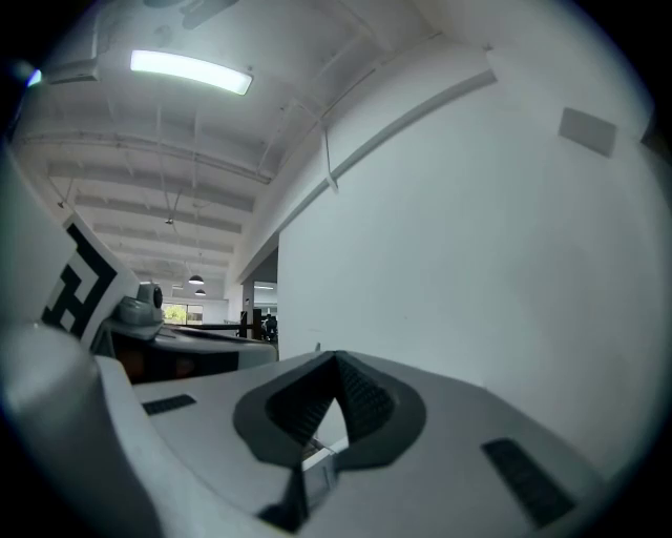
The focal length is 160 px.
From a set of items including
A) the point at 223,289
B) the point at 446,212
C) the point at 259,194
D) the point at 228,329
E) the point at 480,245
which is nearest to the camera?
the point at 480,245

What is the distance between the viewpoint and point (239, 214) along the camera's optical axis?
3.82m

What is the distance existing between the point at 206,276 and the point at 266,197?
510.2 centimetres

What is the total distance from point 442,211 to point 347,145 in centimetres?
89.4

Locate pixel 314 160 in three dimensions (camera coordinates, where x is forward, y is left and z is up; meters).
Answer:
(1.386, 0.232, 1.089)

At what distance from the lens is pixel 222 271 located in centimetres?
568.3

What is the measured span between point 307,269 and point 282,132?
2.22 m

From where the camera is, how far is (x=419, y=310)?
22.97 inches

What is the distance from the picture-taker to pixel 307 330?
1.15m

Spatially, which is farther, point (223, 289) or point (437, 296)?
point (223, 289)

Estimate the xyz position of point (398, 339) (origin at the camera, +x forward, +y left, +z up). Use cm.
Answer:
(62.8, -26.1, -30.2)

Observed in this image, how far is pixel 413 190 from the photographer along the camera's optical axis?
0.66 m

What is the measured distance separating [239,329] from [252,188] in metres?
2.88

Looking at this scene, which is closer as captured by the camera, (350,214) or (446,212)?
(446,212)

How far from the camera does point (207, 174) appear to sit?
237.4 cm

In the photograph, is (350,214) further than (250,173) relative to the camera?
No

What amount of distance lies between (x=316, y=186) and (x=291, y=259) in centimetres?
71.7

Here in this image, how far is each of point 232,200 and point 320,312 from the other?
12.106 ft

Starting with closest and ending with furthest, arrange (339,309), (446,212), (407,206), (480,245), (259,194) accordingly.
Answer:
(480,245) → (446,212) → (407,206) → (339,309) → (259,194)

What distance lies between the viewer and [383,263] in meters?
0.74

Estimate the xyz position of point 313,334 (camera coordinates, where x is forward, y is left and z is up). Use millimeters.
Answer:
(1085, 175, -465)

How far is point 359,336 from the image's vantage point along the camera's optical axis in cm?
78.6

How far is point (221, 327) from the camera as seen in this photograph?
2.10 metres
